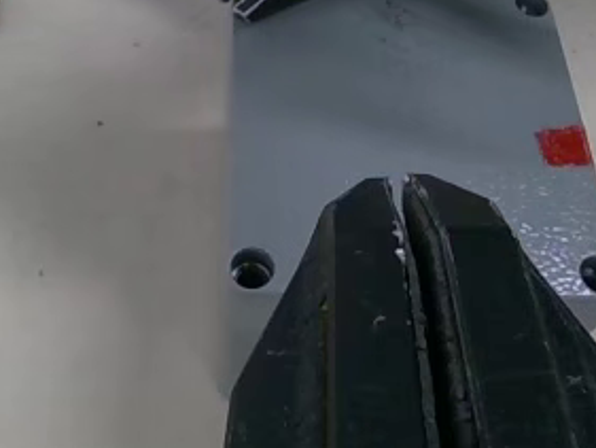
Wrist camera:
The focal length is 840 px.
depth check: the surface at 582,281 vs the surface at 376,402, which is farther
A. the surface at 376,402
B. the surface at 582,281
B

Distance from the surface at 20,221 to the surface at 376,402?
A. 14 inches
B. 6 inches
B

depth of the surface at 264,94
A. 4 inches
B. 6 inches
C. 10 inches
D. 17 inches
B

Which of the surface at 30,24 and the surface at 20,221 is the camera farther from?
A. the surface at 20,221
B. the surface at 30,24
B

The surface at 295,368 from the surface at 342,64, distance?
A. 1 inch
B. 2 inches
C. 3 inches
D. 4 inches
D

